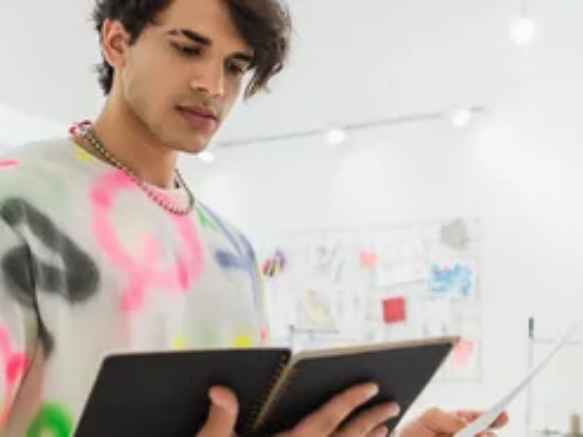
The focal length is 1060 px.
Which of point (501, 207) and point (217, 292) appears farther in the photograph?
point (501, 207)

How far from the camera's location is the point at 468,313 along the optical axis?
12.9ft

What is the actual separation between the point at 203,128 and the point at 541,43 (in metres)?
3.20

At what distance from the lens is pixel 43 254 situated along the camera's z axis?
78 cm

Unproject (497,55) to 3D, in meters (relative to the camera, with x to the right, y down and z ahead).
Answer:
(0.78, -0.62, 4.01)

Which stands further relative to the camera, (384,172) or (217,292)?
(384,172)

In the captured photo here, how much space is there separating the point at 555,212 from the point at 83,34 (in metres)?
1.92

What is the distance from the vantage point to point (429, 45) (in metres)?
4.22

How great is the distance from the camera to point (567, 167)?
3790mm

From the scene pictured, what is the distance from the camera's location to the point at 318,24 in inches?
182

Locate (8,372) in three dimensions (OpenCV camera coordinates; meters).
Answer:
(-0.20, 0.11, 0.75)

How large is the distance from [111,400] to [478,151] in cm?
344

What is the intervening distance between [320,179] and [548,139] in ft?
3.36

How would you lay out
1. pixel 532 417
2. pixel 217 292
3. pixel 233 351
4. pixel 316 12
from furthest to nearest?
pixel 316 12 > pixel 532 417 > pixel 217 292 > pixel 233 351

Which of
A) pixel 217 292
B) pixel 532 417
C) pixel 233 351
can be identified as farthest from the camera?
pixel 532 417

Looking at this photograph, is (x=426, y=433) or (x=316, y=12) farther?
(x=316, y=12)

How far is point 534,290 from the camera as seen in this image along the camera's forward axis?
12.4 ft

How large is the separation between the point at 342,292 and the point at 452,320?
524 mm

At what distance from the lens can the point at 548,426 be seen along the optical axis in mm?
3658

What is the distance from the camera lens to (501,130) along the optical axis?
3.96 m

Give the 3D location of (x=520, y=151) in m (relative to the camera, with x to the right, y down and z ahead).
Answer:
(0.84, -0.25, 3.90)

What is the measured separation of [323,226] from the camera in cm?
440

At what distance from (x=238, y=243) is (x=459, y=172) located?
310 cm
